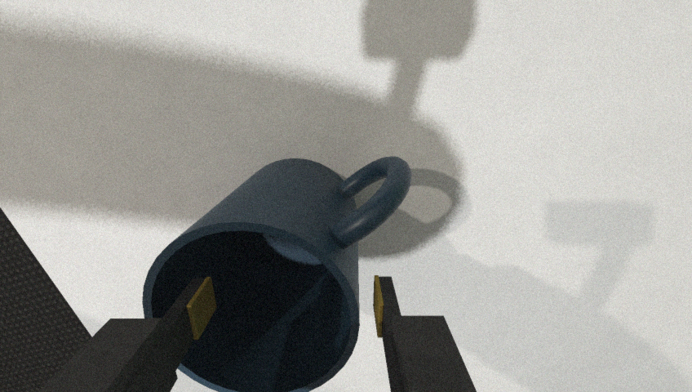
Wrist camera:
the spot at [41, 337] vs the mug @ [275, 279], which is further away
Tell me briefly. Probably the spot at [41, 337].
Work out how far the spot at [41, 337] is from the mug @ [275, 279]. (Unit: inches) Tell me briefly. Somewhere around 60.1 inches.
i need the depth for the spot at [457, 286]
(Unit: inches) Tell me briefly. It's roughly 8.2 inches from the lens.
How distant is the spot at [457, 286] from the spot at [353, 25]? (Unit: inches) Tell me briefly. It comes to 6.8 inches.
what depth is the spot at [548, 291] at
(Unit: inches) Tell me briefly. I'd estimate 8.1 inches.
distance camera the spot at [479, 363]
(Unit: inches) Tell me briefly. Its depth is about 9.0 inches.
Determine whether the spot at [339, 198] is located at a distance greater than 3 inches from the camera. Yes
